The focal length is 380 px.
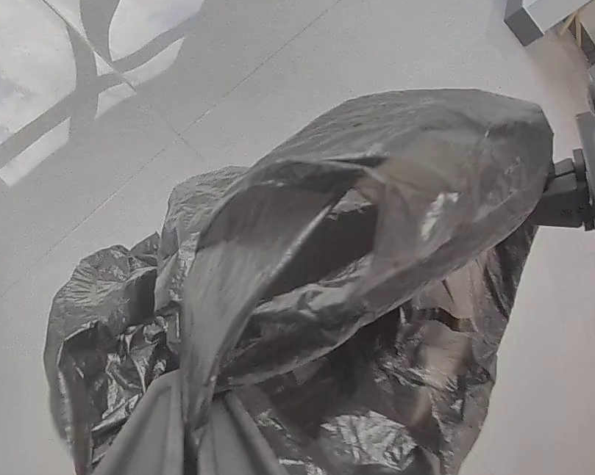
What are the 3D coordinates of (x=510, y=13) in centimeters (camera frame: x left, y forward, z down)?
(-89.2, 131.9, -81.6)

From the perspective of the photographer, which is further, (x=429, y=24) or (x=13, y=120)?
(x=429, y=24)

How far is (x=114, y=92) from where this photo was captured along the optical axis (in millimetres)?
430

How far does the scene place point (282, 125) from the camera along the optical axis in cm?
56.9

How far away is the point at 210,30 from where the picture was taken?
534mm

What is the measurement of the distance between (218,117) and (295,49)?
22.5cm

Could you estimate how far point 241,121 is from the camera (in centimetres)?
53.0

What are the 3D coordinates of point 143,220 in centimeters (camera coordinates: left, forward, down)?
(17.9, 42.4, -1.7)

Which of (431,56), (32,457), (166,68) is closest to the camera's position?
(32,457)

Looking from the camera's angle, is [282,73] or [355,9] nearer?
[282,73]

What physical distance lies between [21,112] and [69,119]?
0.06 meters

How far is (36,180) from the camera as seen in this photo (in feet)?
1.18

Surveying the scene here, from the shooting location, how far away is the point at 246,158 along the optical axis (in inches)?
20.92

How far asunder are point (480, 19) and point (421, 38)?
1.572 ft

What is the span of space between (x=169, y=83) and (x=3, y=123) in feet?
0.76

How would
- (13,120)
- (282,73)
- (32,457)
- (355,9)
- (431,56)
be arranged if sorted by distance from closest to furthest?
(32,457), (13,120), (282,73), (355,9), (431,56)

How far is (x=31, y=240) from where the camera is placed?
1.138 ft

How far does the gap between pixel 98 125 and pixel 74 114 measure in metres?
0.03

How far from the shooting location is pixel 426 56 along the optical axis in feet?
2.82

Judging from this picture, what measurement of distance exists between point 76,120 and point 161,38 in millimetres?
189

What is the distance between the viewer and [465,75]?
0.94 metres

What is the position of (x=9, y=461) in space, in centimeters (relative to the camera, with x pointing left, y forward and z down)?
(27.0, 29.1, 24.6)

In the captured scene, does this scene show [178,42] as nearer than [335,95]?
Yes
